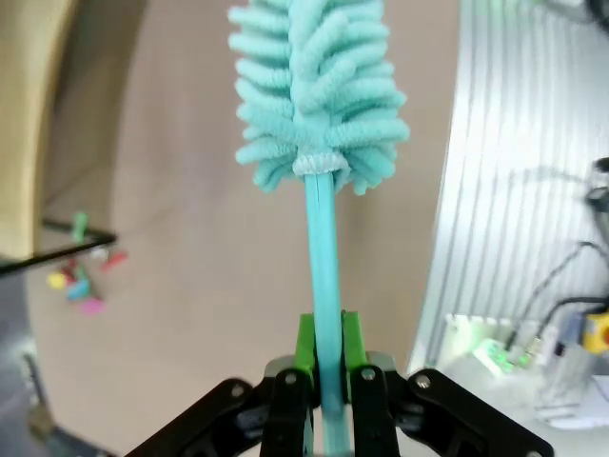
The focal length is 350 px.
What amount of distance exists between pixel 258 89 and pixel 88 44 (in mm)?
471

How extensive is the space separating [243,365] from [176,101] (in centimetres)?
34.5

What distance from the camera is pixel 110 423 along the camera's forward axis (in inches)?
17.98

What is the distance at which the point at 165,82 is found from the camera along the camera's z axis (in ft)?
1.255

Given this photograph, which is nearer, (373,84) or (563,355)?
(373,84)

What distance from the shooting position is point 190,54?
1.233ft

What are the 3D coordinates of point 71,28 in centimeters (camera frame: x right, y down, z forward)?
(-37.1, -32.3, 37.9)

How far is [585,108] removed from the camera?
0.475 m

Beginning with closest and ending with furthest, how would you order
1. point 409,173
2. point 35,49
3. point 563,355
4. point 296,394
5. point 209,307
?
point 296,394, point 35,49, point 409,173, point 209,307, point 563,355

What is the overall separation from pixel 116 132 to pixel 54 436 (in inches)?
65.65

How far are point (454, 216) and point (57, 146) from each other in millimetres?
624

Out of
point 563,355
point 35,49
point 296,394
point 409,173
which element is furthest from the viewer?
point 563,355

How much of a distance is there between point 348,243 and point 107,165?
0.331 meters

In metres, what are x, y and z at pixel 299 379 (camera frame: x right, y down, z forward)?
(-0.003, 0.046, 0.102)

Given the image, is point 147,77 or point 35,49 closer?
point 35,49

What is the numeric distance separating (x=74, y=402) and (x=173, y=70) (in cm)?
56.3

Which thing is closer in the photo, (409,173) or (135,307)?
(409,173)

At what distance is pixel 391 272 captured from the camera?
39.4 centimetres

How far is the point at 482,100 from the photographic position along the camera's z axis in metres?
0.496

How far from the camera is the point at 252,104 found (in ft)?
0.365

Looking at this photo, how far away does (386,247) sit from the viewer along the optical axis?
1.282 ft

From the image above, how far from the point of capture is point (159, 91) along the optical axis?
38.5cm

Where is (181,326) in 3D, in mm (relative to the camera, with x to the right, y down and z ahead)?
(-166, 120, 421)
